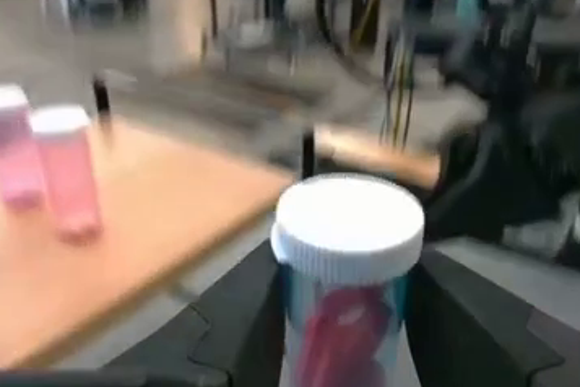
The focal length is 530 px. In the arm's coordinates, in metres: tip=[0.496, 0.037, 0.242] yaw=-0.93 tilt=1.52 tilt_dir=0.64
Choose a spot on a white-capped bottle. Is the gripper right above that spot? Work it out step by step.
White-capped bottle: at (345, 304)
Going straight down, the gripper lands at: (345, 262)
Offset right in the picture: about -0.003 m
Offset up in the picture: about -0.020 m
Picture right, in the arm's axes = (cos(yaw), sin(yaw)) = (cos(-0.93), sin(-0.93)) = (0.598, -0.802)
Picture up, in the arm's axes = (-sin(yaw), cos(yaw)) = (0.802, 0.598)
Move = offset right * picture right + offset up * picture up = -0.003 * (0.598, -0.802) + (-0.020) * (0.802, 0.598) = (-0.018, -0.010) m
Target = tip + move = (0.496, 0.037) + (-0.018, -0.010) = (0.478, 0.027) m
Distance to move = sqrt((-0.018)^2 + (-0.010)^2) = 0.021 m
Lined up (within 0.02 m)? 0.021 >= 0.02, so no
